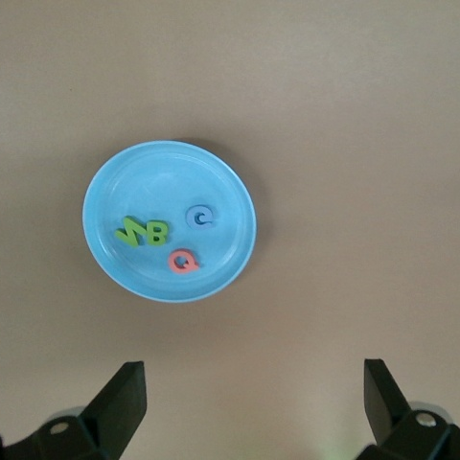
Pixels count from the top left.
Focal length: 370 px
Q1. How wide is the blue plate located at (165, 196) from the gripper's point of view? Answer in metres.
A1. approximately 0.20 metres

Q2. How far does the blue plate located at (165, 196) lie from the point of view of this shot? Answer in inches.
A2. approximately 17 inches

